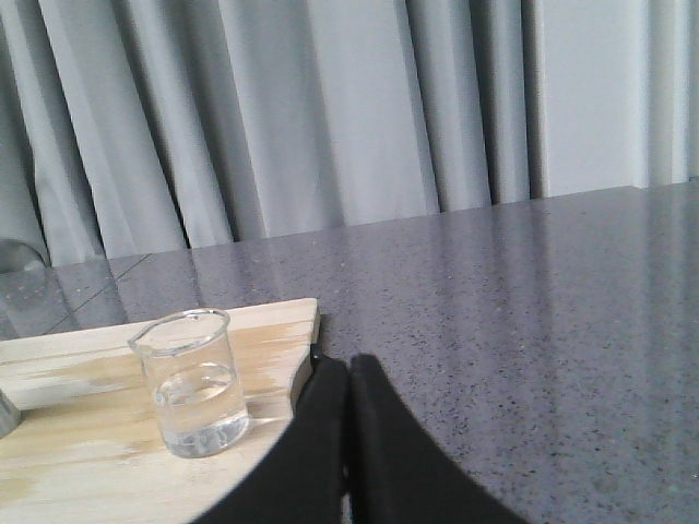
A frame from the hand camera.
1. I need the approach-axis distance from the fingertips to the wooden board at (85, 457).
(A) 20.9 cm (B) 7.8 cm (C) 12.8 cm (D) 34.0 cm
C
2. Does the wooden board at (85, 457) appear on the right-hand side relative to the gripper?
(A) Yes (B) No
B
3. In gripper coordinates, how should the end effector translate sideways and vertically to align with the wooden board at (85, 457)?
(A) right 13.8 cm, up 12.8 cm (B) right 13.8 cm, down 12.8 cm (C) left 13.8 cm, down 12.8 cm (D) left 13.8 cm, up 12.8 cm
C
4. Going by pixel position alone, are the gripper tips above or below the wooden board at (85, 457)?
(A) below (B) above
B
